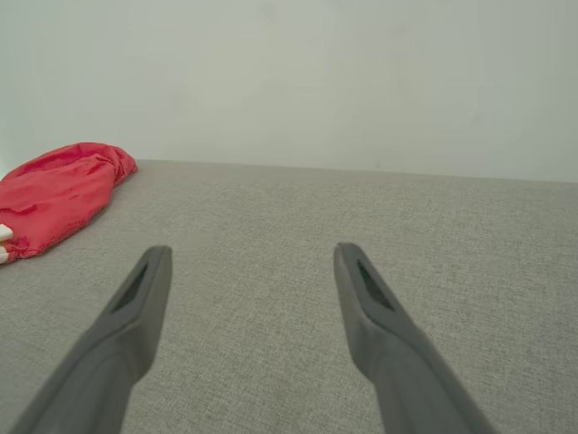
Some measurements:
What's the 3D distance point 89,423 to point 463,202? I get 32.6 cm.
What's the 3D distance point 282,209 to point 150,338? I get 27.6 cm.
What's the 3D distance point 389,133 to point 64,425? I get 57.4 cm.
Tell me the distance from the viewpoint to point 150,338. Maybe 8.5 cm.
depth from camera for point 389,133 Approximately 58.5 cm.
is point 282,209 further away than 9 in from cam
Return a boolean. True
